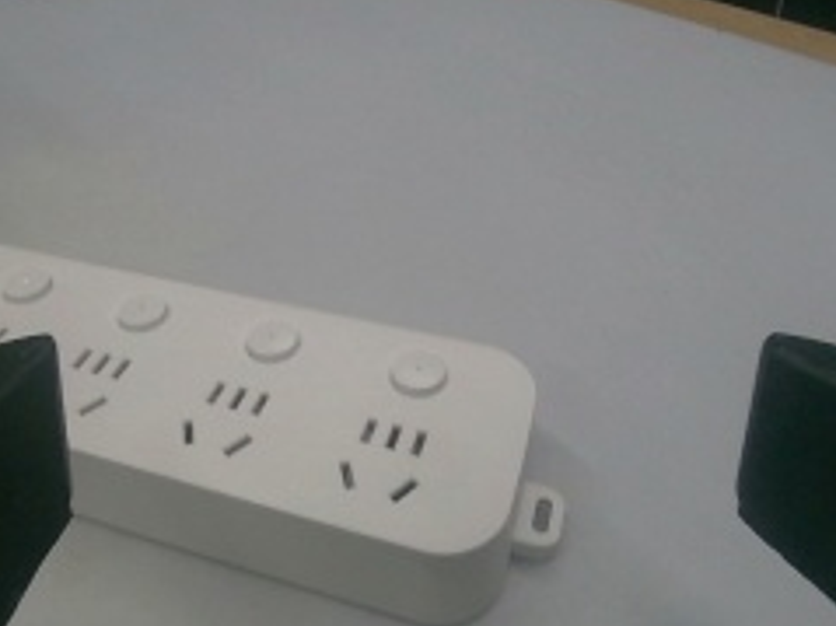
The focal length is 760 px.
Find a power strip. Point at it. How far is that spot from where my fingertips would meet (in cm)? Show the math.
Where the fingertips would meet: pixel (377, 362), depth: about 11.2 cm
Power strip: pixel (299, 438), depth: about 18.8 cm
Ahead = object depth - fingertip depth = 18.8 - 11.2 = 7.6 cm
Right of the fingertips: about -1.3 cm
Down from the fingertips: about 2.3 cm
Distance = sqrt(ahead^2 + right^2 + down^2) = sqrt(7.6^2 + (-1.3)^2 + 2.3^2) = 8.0 cm
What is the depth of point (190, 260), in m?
0.302
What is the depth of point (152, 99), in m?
0.417
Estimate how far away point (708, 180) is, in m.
0.334
